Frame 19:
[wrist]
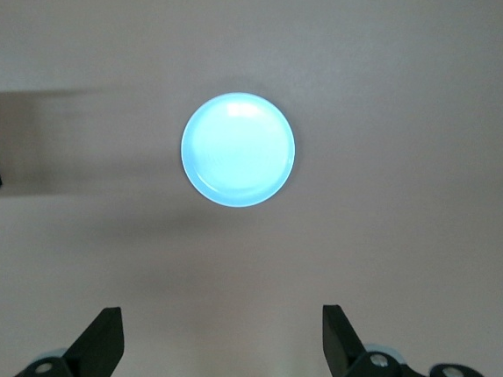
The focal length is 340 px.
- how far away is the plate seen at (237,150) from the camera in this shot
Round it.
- Maybe 57 cm.
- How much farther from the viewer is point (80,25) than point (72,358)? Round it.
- Around 41 cm deeper.
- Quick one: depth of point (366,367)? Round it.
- Estimated at 10 cm.
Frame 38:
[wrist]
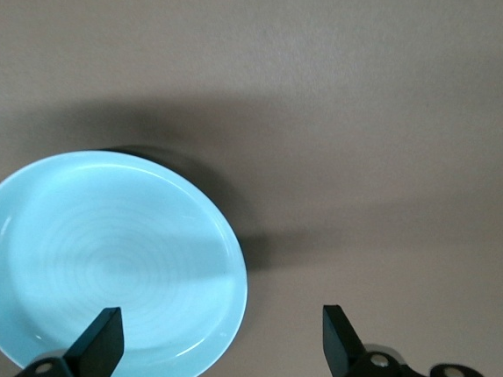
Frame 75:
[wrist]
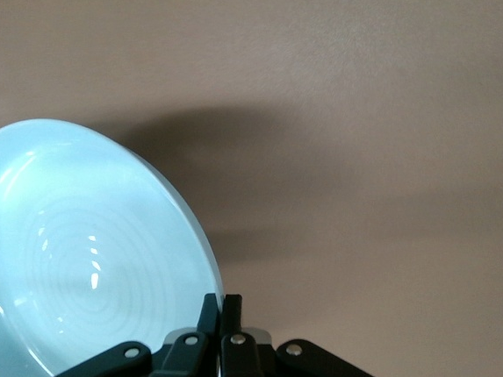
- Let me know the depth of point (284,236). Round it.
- 27 cm from the camera.
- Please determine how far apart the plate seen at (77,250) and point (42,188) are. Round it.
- They're about 4 cm apart.
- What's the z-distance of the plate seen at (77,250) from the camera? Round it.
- Looks like 18 cm.
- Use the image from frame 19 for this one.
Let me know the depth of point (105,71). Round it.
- It's roughly 54 cm from the lens.
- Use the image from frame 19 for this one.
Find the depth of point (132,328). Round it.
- Depth: 64 cm.
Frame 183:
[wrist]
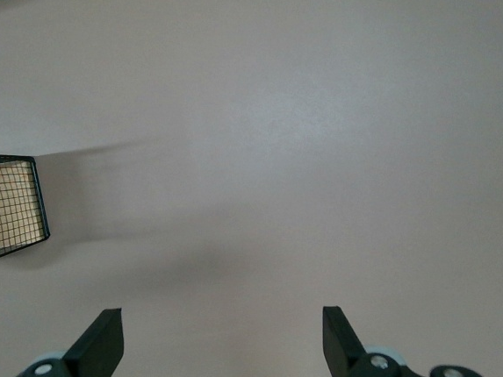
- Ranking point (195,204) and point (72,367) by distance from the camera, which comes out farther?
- That's point (195,204).
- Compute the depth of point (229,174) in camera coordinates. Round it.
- Roughly 63 cm from the viewpoint.
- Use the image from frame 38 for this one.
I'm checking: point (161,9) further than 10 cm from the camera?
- Yes.
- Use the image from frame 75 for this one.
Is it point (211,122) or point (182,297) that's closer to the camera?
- Point (182,297), I think.
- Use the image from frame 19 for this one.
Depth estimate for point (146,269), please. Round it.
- I'd say 61 cm.
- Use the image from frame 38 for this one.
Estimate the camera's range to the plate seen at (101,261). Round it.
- Looks like 24 cm.
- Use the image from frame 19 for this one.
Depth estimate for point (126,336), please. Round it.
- Around 64 cm.
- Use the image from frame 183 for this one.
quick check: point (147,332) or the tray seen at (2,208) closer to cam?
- The tray seen at (2,208) is closer.
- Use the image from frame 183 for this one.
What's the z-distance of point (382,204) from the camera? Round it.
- Looks like 63 cm.
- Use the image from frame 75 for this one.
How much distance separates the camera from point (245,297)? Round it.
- About 28 cm.
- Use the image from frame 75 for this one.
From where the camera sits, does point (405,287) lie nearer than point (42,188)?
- No.
